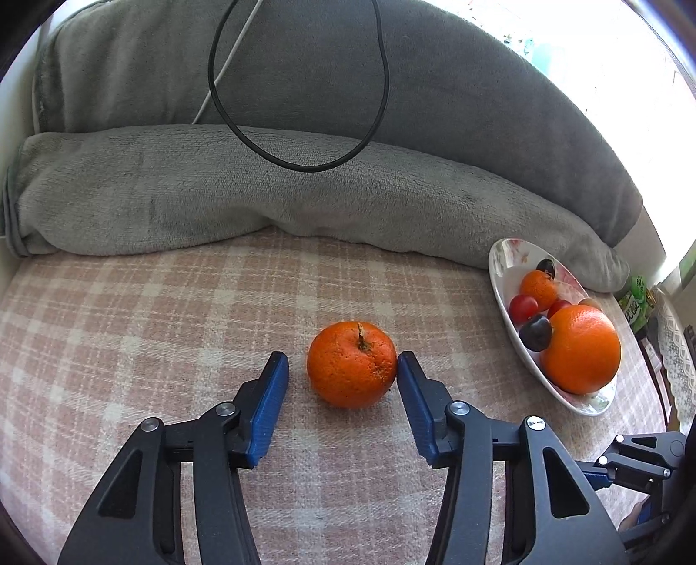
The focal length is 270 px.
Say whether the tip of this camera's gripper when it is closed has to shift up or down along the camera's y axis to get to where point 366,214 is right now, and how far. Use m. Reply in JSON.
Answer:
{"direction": "up", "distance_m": 0.083}

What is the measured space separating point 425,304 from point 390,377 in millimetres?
84

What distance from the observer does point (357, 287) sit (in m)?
0.175

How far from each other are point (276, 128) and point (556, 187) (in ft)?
0.961

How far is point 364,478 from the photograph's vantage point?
0.101 meters

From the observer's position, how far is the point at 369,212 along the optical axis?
0.553 ft

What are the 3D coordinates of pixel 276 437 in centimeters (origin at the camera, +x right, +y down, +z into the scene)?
(-3.0, 6.7, 10.5)

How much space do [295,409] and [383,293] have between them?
0.313ft

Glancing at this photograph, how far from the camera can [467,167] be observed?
7.40 inches

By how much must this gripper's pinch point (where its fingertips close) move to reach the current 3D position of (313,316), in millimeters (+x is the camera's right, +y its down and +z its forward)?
(-17, -19, 21)

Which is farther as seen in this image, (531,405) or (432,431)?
(531,405)

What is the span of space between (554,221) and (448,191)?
0.161 m

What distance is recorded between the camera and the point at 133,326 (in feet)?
0.378

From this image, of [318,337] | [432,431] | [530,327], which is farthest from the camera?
[530,327]

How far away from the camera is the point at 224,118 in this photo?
0.391 feet

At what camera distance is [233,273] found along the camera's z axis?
0.156 metres

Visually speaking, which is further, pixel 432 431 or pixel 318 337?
pixel 318 337

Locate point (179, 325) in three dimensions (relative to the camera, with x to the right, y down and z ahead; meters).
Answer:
(-0.088, 0.020, 0.125)

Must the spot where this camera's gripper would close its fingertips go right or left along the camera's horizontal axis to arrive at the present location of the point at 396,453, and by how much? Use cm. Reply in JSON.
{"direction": "right", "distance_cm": 2.6}

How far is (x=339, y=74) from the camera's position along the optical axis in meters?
0.137

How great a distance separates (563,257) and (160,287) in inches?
15.42

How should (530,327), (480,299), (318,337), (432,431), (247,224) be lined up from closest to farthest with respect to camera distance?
(432,431) < (318,337) < (530,327) < (247,224) < (480,299)

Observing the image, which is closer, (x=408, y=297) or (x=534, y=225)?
(x=408, y=297)

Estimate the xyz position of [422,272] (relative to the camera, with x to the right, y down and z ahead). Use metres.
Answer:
(0.061, -0.013, 0.201)

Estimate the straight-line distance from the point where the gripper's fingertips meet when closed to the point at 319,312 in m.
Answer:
0.035

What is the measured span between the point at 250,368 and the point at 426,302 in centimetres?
12.3

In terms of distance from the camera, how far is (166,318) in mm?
125
